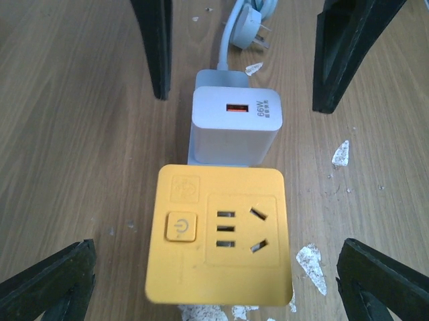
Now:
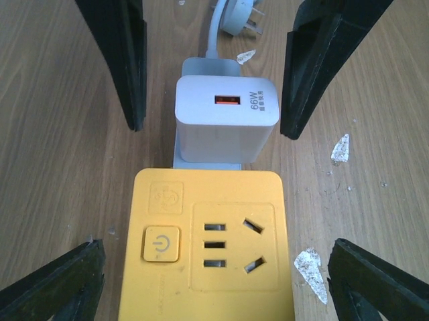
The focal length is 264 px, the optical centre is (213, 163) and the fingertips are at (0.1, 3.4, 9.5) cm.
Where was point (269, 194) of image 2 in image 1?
[272, 188]
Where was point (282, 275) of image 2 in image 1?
[282, 255]
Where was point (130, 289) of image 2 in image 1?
[155, 263]
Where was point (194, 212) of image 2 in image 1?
[208, 201]
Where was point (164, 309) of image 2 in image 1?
[183, 280]
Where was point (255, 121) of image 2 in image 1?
[261, 126]
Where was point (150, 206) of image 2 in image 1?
[172, 196]
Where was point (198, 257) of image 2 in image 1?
[212, 238]
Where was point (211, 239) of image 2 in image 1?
[223, 223]
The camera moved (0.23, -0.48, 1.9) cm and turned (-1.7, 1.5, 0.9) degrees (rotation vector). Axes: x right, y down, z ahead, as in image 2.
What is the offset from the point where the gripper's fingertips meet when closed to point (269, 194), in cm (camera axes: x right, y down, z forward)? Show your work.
Same point in image 1: (272, 188)
Lens distortion: small
Without the rotation = (272, 188) rotated by (1.7, -1.5, -0.9) degrees = (265, 179)
Shift in y = 179 - 194 = -15 px
Pixels from centre = 179 - 163 = 16 px
Depth = (focal length * move down - pixels from centre * move ahead) / shift = (264 * (-0.48) - 16 * 1.9) / (-15) = (-126.72 - 30.4) / (-15) = -157.12 / (-15) = 10.5 cm
Right of the camera = (x - centre x) * depth / focal length = (269 - 213) * 10.5 / 264 = 2.2 cm
Down from the camera = (y - centre y) * depth / focal length = (194 - 163) * 10.5 / 264 = 1.2 cm
From the fingertips = (right, down, depth) - fingertips = (2.2, 1.2, 10.5) - (0.1, 3.4, 9.5) = (2.1, -2.2, 1.0) cm
Between the fingers? no
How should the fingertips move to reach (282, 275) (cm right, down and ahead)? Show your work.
Same point in image 1: (282, 255)
Lens distortion: small
Without the rotation = (282, 255) rotated by (1.7, -1.5, -0.9) degrees = (275, 245)
Shift in y = 245 - 275 = -30 px
Pixels from centre = 245 - 163 = 82 px
Depth = (focal length * move down - pixels from centre * move ahead) / shift = (264 * (-0.48) - 82 * 1.9) / (-30) = (-126.72 - 155.8) / (-30) = -282.52 / (-30) = 9.4 cm
Right of the camera = (x - centre x) * depth / focal length = (282 - 213) * 9.4 / 264 = 2.5 cm
Down from the camera = (y - centre y) * depth / focal length = (275 - 163) * 9.4 / 264 = 4.0 cm
From the fingertips = (right, down, depth) - fingertips = (2.5, 4.0, 9.4) - (0.1, 3.4, 9.5) = (2.4, 0.6, -0.1) cm
Between the fingers? maybe
